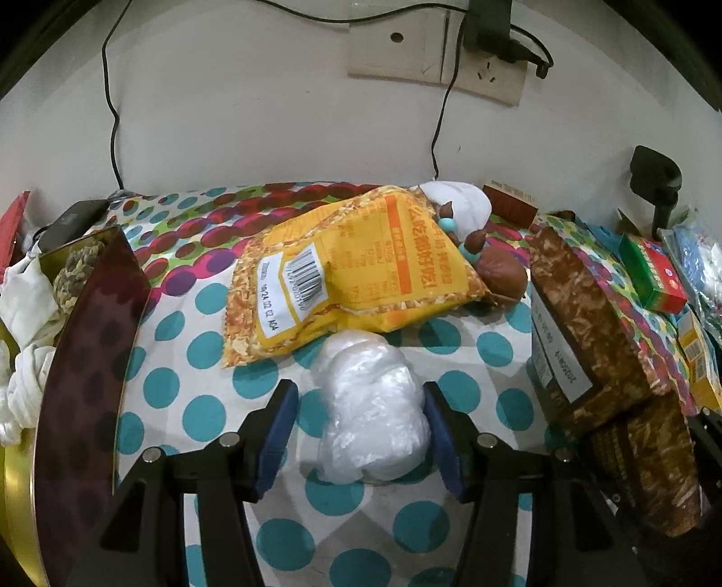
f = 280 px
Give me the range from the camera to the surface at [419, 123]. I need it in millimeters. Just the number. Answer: 219
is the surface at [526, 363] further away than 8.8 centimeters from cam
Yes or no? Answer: Yes
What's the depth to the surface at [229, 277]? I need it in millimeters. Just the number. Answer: 173
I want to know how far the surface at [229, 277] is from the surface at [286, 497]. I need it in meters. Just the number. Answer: 0.140
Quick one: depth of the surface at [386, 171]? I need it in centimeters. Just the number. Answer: 26.3
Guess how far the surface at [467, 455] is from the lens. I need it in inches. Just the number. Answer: 2.7
